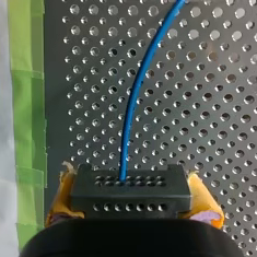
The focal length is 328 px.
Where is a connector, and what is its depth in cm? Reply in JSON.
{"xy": [130, 198], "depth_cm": 11.8}
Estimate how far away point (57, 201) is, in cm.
12.5
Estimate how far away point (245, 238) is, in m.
0.39
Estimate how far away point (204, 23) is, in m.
0.31
